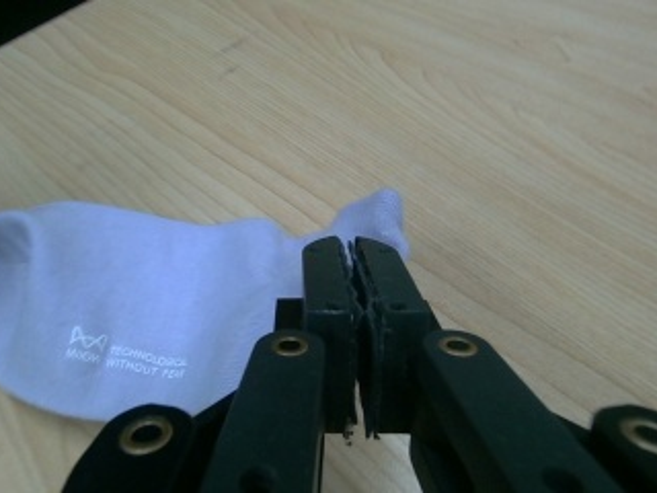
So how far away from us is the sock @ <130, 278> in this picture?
around 16.7 cm

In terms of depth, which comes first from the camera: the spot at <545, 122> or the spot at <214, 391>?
the spot at <214, 391>

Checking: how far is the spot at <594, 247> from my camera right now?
around 17.3 cm

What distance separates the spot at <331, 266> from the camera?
around 9.5 cm

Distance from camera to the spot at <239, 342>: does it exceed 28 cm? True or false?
false

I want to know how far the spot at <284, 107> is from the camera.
around 23.8 cm

